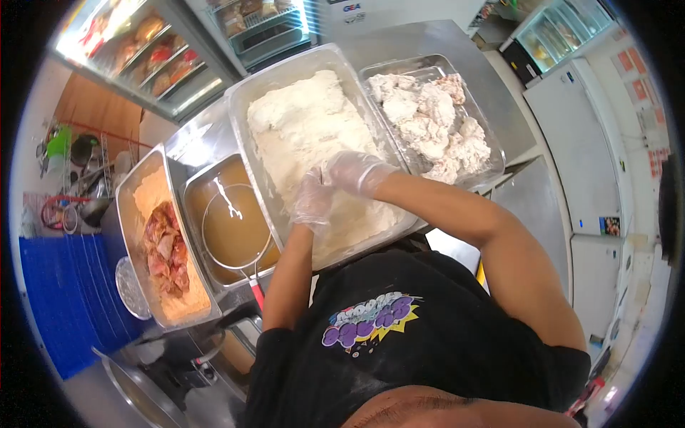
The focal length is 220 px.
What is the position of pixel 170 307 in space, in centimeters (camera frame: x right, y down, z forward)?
(-60.8, 33.5, 52.1)

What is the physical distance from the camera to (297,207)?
429 mm

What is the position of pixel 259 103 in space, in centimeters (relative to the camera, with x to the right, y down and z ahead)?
(-24.1, -30.4, 52.5)

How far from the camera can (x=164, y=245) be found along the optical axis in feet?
1.62

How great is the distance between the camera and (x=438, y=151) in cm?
46.1

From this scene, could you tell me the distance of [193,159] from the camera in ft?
1.92

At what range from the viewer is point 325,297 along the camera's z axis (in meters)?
0.37

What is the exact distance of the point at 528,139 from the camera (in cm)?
65.5

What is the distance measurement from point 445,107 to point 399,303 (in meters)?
0.43

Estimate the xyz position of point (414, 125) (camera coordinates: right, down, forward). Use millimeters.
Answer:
(153, -190, 441)

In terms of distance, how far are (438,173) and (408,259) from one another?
0.19 meters

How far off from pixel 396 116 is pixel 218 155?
539 mm

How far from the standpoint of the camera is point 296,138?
0.56 meters

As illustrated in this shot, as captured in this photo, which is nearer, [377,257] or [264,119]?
[377,257]

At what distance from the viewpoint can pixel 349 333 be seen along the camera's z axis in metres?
0.23

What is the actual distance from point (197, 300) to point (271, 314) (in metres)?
0.40

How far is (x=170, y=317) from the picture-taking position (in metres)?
0.50

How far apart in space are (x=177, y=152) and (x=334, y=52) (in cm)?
61.4

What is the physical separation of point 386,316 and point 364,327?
3.2 cm
